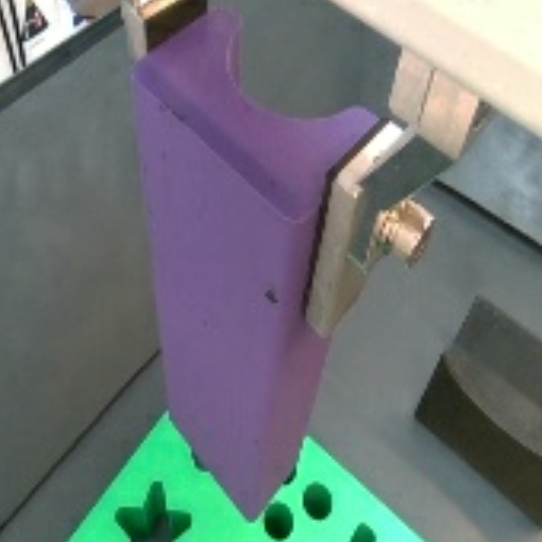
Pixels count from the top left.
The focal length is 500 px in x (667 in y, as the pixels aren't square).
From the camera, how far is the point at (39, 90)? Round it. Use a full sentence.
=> The depth of the point at (39, 90) is 0.41 meters.
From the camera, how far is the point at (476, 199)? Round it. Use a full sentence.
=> The depth of the point at (476, 199) is 0.60 meters.
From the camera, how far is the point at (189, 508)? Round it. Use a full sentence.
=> The depth of the point at (189, 508) is 0.35 meters.
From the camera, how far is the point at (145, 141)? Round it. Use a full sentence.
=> The depth of the point at (145, 141) is 0.15 meters.
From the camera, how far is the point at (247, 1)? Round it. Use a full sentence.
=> The depth of the point at (247, 1) is 0.55 meters.
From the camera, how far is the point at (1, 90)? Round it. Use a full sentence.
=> The depth of the point at (1, 90) is 0.39 meters.
